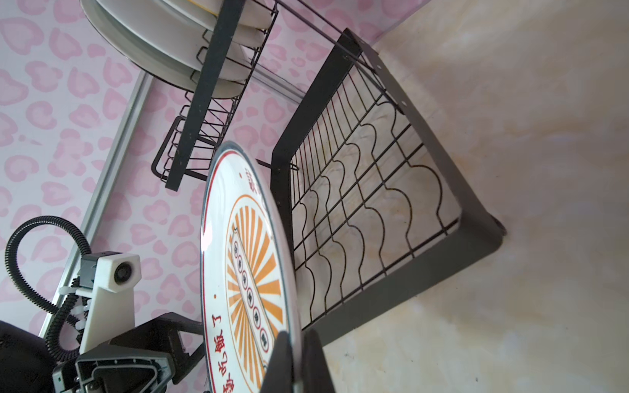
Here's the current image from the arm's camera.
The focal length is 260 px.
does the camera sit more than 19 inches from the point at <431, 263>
No
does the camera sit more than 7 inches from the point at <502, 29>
Yes
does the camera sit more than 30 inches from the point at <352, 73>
No
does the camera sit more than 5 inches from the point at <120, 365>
Yes
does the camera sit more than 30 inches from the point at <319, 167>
No
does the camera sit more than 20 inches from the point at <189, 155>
No
